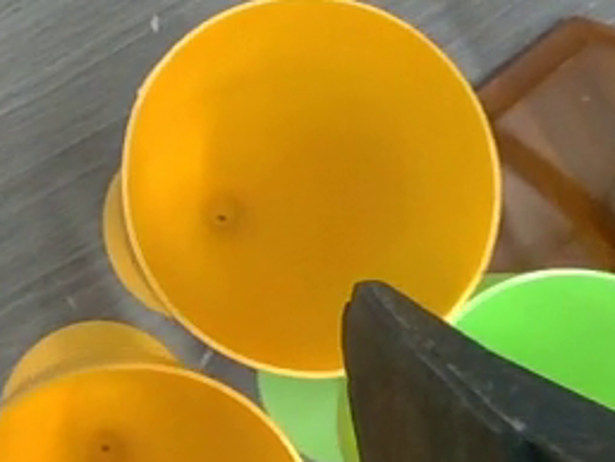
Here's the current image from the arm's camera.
(1) Tell me if pixel (281, 1) is nearer to the camera than 0.1 m. Return JSON.
Solution: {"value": false}
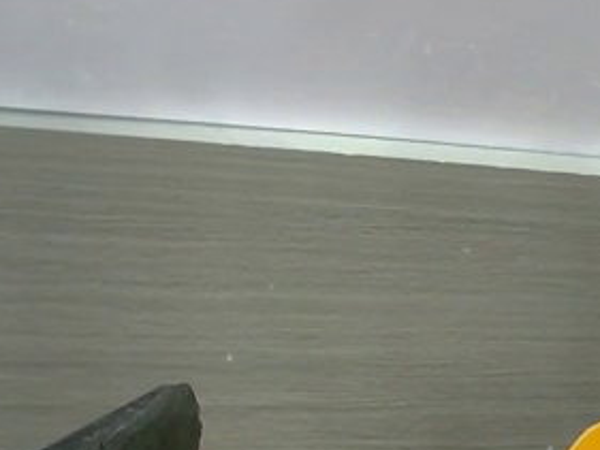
(2) Tell me if pixel (530, 416) is nearer to the camera than 0.2 m. Return JSON.
Solution: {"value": false}
